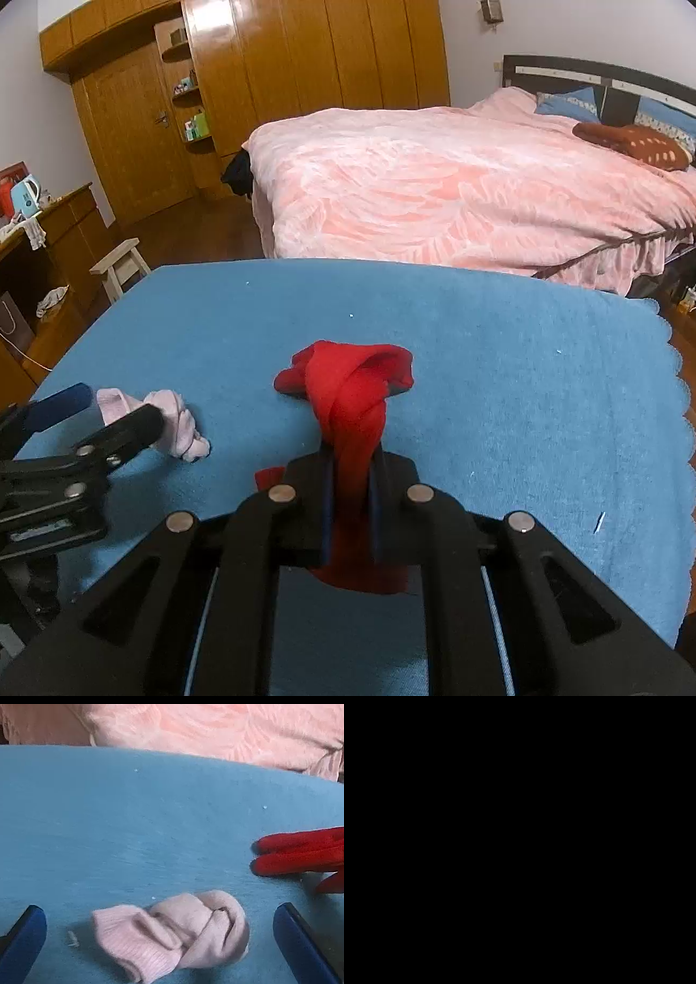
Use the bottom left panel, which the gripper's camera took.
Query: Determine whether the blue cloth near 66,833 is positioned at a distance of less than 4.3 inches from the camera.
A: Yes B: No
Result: B
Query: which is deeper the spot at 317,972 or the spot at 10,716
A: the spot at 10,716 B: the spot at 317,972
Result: A
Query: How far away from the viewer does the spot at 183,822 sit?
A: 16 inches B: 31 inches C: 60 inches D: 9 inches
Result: D
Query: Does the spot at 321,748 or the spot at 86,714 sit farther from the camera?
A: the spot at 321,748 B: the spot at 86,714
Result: A
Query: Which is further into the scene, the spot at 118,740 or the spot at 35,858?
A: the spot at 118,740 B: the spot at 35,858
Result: A
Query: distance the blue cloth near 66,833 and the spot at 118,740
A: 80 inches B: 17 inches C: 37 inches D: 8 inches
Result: D
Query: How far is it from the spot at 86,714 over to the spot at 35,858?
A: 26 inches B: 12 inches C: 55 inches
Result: B
